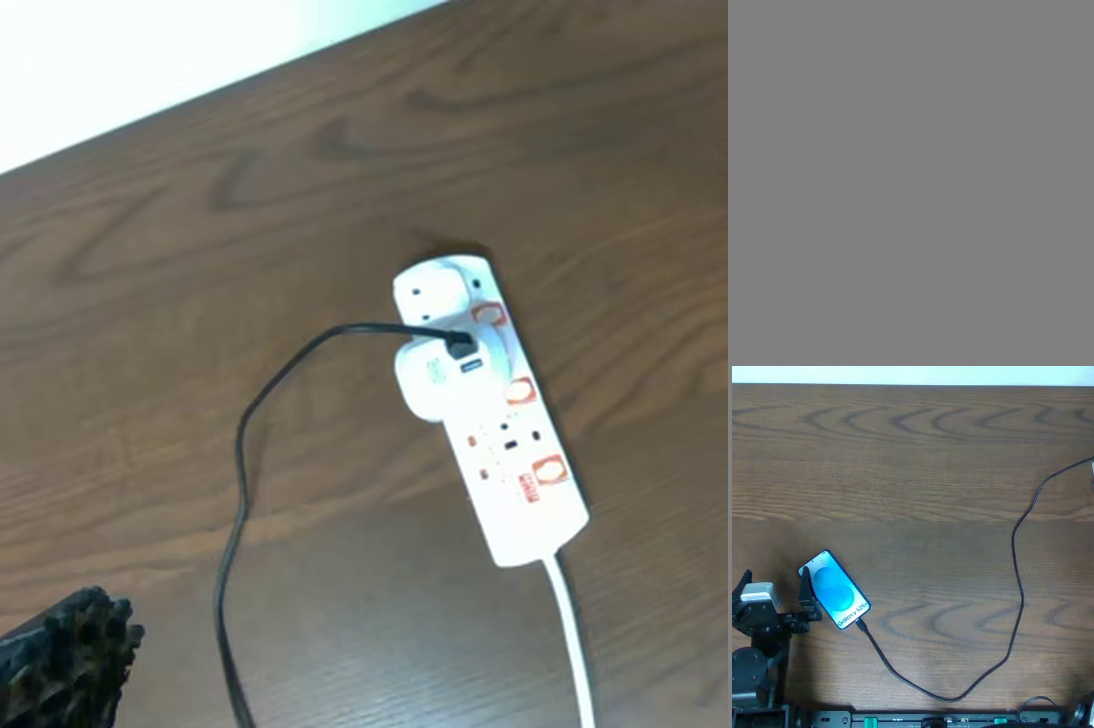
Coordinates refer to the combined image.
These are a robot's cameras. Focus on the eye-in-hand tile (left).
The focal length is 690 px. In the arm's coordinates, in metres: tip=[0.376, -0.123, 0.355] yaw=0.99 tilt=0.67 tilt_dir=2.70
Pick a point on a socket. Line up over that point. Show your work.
Socket: at (497, 424)
Where the gripper would land: (501, 559)
Offset right in the picture ≈ 0.000 m
Offset up in the picture ≈ 0.085 m
Picture right, in the arm's axes = (cos(yaw), sin(yaw)) = (cos(0.99), sin(0.99)) = (0.549, 0.836)
Picture up, in the arm's axes = (-sin(yaw), cos(yaw)) = (-0.836, 0.549)
Move = offset right × picture right + offset up × picture up = 0.000 × (0.549, 0.836) + 0.085 × (-0.836, 0.549) = (-0.071, 0.047) m
Goal = tip + move = (0.376, -0.123) + (-0.071, 0.047) = (0.305, -0.076) m
Length of the move = √((-0.071)² + 0.047²) = 0.085 m
Lined up before moving (within 0.02 m)? 0.085 ≥ 0.02, so no
